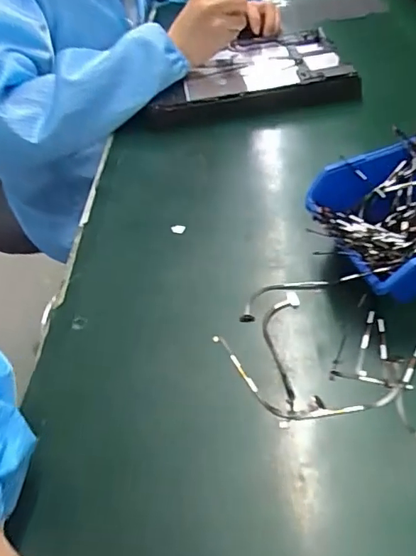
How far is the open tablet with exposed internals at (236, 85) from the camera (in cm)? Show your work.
Edges: (137, 114), (361, 82)
True size ≈ 28.0 cm
Apparent size = √((361 - 137)² + (114 - 82)²) = 226 px
Focal length ≈ 490 px
Distance from the camera = focal length × true size / apparent size = 490 × 28.0 / 226 = 60.7 cm
